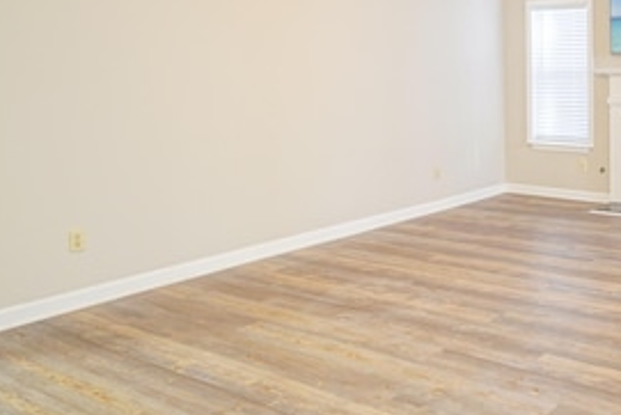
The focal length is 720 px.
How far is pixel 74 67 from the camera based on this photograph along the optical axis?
4.53 meters

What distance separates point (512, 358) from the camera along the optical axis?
128 inches

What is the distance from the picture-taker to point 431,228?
6.33 metres

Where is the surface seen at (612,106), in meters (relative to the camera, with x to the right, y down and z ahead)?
(3.07, -1.03, 6.86)

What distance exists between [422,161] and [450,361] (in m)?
3.82

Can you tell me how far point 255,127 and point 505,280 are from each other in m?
2.16

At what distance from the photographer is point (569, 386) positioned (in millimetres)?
2891

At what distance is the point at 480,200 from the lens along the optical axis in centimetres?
757

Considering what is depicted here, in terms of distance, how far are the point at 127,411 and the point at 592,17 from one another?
6.01 metres

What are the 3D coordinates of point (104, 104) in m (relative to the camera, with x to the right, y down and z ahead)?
(-1.19, -0.62, 4.67)

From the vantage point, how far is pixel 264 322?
13.5ft

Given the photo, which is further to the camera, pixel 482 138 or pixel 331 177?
pixel 482 138

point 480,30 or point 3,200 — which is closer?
point 3,200

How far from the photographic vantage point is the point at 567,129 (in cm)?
749

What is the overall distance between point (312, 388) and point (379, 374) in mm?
300

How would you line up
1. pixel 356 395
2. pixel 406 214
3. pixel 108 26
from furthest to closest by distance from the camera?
pixel 406 214 → pixel 108 26 → pixel 356 395

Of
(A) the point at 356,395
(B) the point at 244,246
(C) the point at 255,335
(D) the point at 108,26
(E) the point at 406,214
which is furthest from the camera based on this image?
(E) the point at 406,214

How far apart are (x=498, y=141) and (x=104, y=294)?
15.7ft

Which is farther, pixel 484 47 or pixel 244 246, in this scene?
pixel 484 47

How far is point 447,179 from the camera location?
724cm

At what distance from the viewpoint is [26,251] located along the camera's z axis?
442cm

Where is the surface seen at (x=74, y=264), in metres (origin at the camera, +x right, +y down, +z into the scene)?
(-1.33, 0.33, 4.63)

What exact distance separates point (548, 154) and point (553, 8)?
1.60 m
